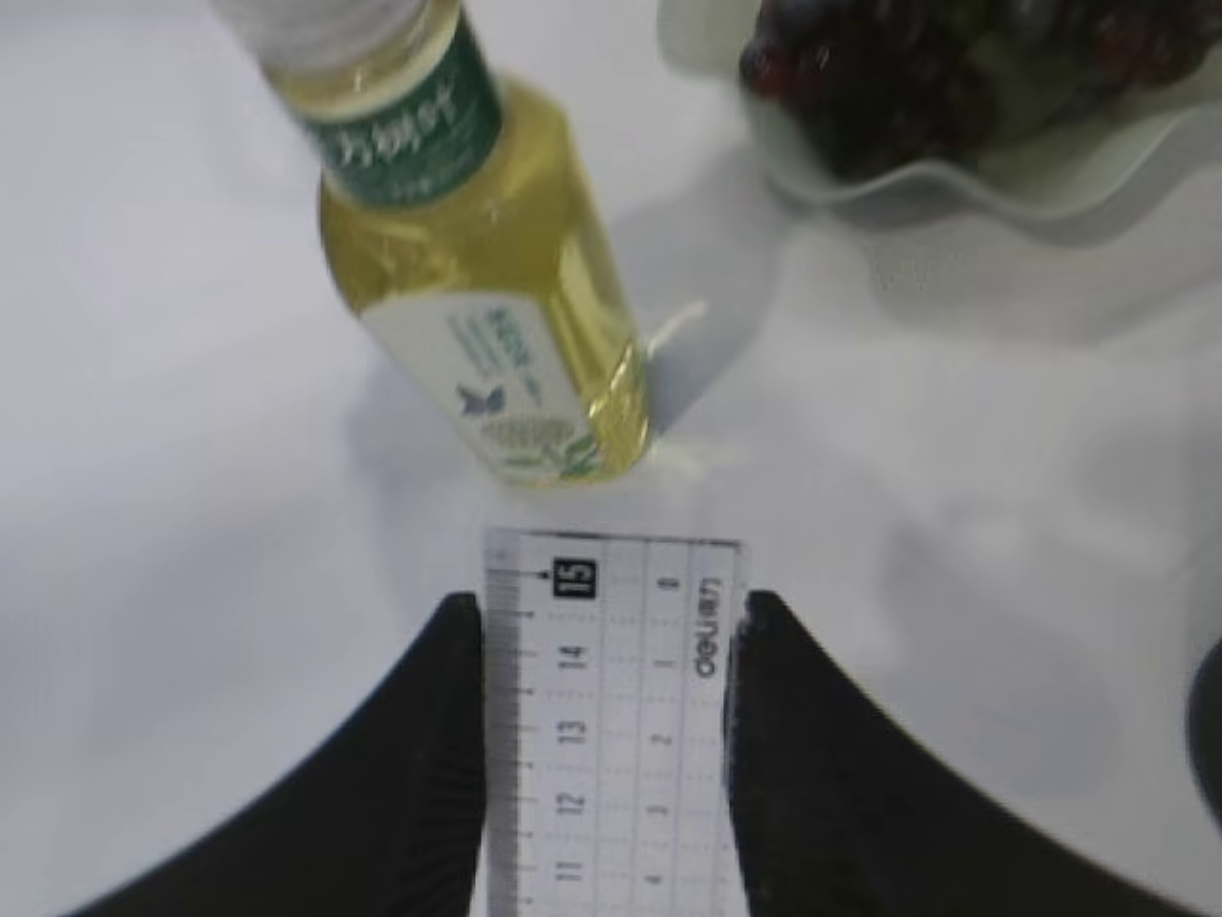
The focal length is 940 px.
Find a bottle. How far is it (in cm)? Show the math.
Pixel: (480, 308)
Edges: (331, 274), (580, 167)
Size in the image = √((580 - 331)² + (274 - 167)²) = 271 px
Real size ≈ 6.3 cm
Depth = focal length · real size / size in the image = 940 · 6.3 / 271 = 21.9 cm
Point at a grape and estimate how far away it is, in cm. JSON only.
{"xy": [917, 65], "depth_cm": 30.1}
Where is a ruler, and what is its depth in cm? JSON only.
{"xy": [611, 726], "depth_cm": 11.1}
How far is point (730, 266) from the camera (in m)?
0.349
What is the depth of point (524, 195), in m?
0.207
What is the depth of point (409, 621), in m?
0.321
